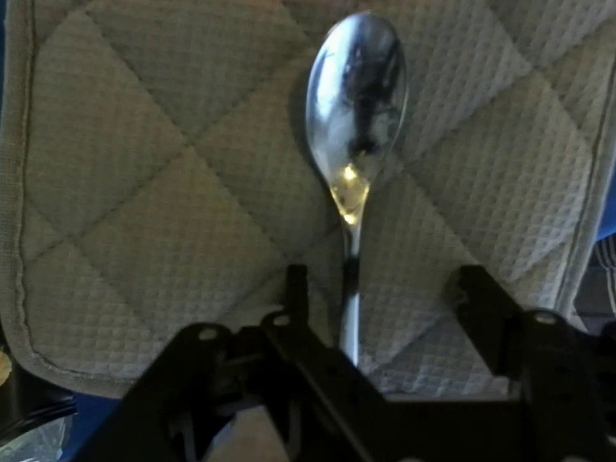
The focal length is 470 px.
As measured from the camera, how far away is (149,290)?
0.17 m

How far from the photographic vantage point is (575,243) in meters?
0.18

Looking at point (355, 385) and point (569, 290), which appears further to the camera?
point (569, 290)

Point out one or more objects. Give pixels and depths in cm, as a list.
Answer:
- mat (156, 212): 16.3 cm
- metal spoon (358, 97): 15.9 cm

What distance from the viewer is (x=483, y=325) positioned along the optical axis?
0.15 meters

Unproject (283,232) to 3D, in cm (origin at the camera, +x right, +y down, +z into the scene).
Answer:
(-0.9, 0.1, 17.1)

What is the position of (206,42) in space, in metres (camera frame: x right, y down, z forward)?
(-0.034, -0.062, 0.156)

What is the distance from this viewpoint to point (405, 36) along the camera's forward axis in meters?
0.16

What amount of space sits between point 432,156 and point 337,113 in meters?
0.04

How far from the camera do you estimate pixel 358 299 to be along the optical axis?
17.4 centimetres

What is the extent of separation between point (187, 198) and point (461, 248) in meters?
0.10

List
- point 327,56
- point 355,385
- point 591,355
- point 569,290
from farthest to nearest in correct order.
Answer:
1. point 569,290
2. point 327,56
3. point 591,355
4. point 355,385

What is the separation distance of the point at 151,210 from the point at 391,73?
94 millimetres

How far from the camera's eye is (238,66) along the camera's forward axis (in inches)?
6.30

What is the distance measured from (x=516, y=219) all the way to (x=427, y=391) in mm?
73

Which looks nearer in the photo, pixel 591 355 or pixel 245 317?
pixel 591 355

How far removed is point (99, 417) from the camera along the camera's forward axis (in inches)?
11.07

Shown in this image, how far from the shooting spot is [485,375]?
0.586ft
